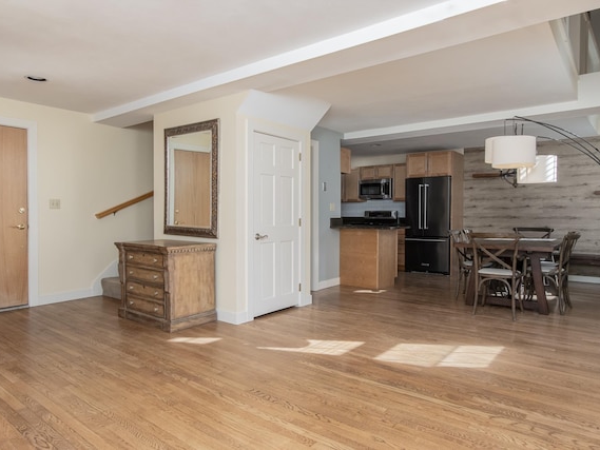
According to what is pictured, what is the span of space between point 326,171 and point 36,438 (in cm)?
476

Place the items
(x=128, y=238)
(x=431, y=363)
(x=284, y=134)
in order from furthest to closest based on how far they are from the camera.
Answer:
(x=128, y=238)
(x=284, y=134)
(x=431, y=363)

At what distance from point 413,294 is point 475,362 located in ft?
8.56

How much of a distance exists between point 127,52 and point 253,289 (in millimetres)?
2380

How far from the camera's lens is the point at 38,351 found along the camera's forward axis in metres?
3.34

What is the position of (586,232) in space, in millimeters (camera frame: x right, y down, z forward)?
(4565, 118, 6743)

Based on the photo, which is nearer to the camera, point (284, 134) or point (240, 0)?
point (240, 0)

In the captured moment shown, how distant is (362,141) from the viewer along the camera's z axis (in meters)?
6.66

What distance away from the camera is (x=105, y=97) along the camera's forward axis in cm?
463

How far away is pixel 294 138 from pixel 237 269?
1625mm

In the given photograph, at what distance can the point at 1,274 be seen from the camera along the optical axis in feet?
15.5

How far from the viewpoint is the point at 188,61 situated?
3.52m

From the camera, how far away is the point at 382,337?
3.70 metres

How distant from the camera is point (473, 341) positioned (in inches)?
141

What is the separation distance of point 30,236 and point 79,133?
4.56 ft

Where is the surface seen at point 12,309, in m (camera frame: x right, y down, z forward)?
(-3.18, 0.93, 4.79)

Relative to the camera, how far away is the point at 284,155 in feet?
15.4

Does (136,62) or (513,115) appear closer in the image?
(136,62)

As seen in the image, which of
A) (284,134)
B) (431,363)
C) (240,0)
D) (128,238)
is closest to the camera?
(240,0)

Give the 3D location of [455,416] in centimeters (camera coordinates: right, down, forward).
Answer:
(82, 102, 226)

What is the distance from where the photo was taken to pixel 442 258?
755 cm

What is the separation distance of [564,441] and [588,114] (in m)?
4.09

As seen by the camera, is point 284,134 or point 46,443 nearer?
point 46,443
